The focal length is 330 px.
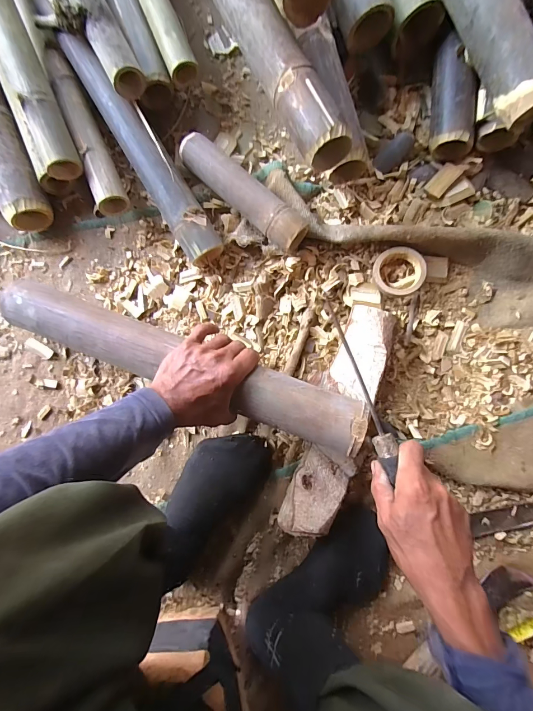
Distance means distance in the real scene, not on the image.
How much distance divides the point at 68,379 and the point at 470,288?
2.132 feet

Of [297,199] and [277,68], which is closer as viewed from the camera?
[277,68]

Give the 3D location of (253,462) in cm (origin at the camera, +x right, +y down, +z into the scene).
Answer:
(-1.9, 16.0, 50.1)

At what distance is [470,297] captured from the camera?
1.697 ft

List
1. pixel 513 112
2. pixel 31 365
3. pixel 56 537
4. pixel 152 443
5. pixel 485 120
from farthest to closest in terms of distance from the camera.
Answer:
pixel 31 365 > pixel 485 120 > pixel 513 112 > pixel 152 443 > pixel 56 537

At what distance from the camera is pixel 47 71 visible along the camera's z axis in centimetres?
49.9

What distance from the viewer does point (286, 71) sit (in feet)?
1.245

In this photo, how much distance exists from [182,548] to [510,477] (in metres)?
0.465

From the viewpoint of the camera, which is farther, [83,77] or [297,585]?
[83,77]

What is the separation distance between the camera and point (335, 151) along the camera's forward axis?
395 mm

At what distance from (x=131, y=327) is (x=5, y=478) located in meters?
0.232

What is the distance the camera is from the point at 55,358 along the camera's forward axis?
541 millimetres

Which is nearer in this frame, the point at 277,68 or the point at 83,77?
the point at 277,68

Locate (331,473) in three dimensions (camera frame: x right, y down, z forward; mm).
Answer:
(90, 165, 465)

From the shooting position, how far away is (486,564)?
491 mm

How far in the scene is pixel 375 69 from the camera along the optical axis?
518mm

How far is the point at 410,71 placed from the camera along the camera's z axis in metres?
0.522

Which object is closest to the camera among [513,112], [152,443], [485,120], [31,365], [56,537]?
[56,537]

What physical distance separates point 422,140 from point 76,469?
0.648 meters

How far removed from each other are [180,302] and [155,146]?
0.221 meters

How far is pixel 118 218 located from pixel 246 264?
0.729 ft

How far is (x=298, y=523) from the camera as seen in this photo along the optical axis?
1.462 feet

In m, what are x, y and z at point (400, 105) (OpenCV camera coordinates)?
(0.209, -0.391, 0.523)
